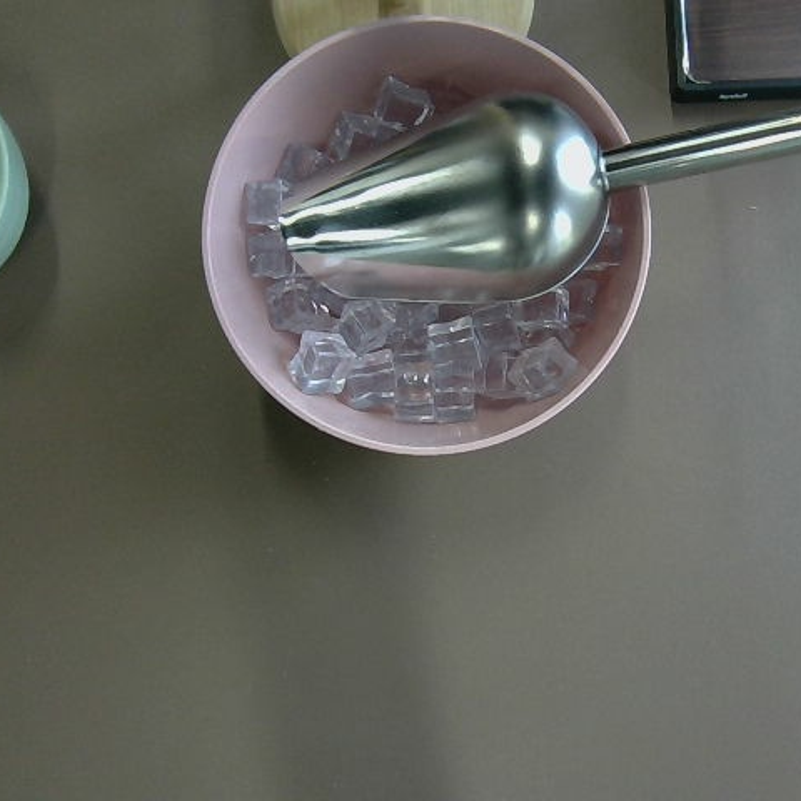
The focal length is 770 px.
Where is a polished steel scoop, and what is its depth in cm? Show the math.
Location: (479, 207)
Opposite edges: (525, 95), (592, 250)
Size in pixels = sqrt((592 - 525)^2 + (250 - 95)^2) = 169 px
True size: about 7.2 cm
Depth = focal length * true size / size in pixels = 770 * 7.2 / 169 = 32.8 cm
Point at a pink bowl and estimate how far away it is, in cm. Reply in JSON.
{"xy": [428, 50], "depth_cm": 36.8}
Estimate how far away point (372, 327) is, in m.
0.38
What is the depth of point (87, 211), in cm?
43.9
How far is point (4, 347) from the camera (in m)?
0.43
